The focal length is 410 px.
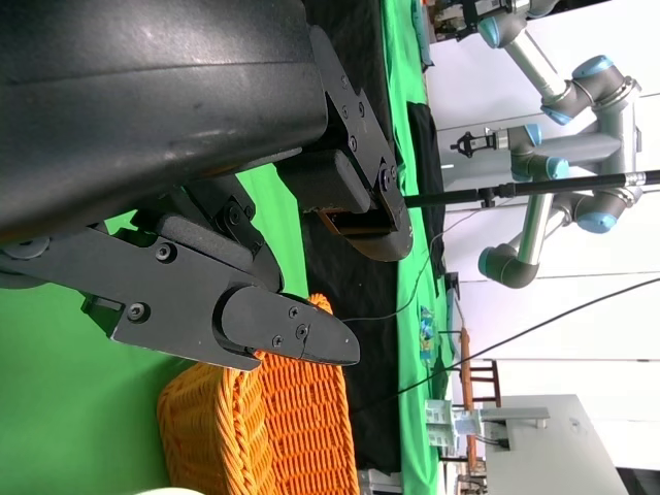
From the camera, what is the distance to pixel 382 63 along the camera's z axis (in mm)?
779

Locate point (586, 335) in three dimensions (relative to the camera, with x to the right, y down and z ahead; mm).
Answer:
(1088, 382, 1753)

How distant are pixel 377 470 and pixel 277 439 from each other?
598 mm

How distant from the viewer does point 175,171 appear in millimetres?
65

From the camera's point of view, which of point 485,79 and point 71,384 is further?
point 485,79

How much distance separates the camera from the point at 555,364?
179.8cm

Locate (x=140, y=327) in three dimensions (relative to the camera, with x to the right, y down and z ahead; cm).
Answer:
(-3.9, 1.6, 8.0)

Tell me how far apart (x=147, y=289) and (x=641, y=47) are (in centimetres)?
191.0

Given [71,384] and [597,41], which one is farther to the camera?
[597,41]

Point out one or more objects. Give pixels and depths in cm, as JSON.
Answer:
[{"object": "basket", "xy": [268, 433], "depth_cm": 39.6}]

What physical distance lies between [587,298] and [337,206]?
1992 millimetres

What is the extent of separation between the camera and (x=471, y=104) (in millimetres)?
1685

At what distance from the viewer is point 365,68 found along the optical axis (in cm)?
78.2

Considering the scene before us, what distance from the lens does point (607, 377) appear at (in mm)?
1755

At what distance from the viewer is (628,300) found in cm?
171.7

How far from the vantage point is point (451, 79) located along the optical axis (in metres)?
1.676

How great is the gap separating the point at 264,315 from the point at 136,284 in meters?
0.034

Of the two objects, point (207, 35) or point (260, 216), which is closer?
point (207, 35)
